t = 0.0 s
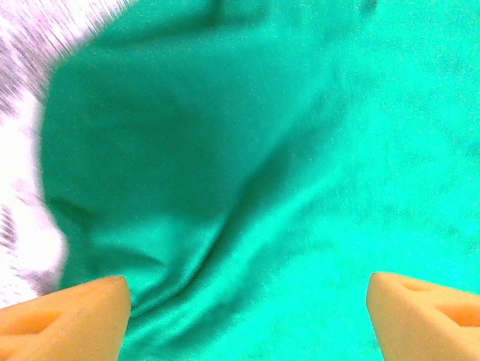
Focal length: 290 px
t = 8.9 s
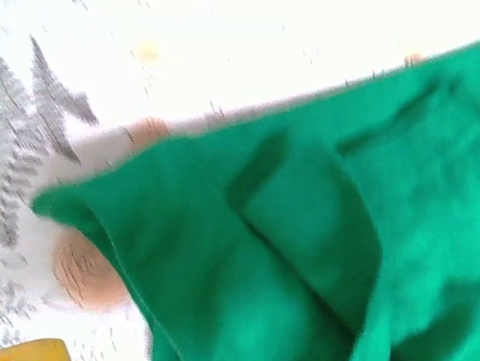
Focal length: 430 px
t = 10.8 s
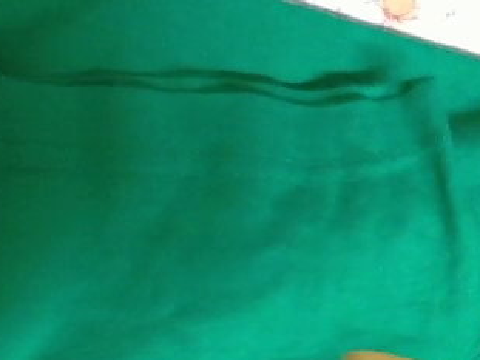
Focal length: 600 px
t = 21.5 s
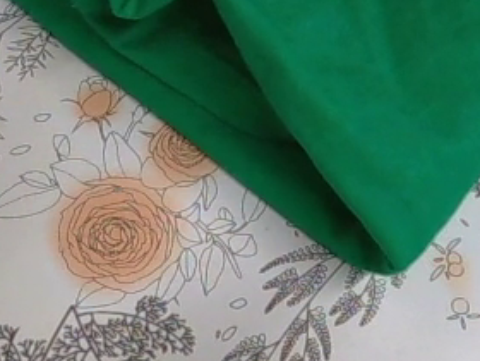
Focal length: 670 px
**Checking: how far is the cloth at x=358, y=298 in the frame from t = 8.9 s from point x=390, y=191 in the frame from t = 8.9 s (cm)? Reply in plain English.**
The Euclidean distance from the cloth at x=358, y=298 in the frame from t = 8.9 s to point x=390, y=191 in the frame from t = 8.9 s measures 4.9 cm.

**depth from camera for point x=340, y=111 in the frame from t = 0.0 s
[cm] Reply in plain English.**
The distance between the lens and point x=340, y=111 in the frame from t = 0.0 s is 17.0 cm.

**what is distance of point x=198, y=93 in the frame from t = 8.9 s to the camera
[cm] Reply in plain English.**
Along the camera's viewing axis, point x=198, y=93 in the frame from t = 8.9 s is 20.4 cm out.

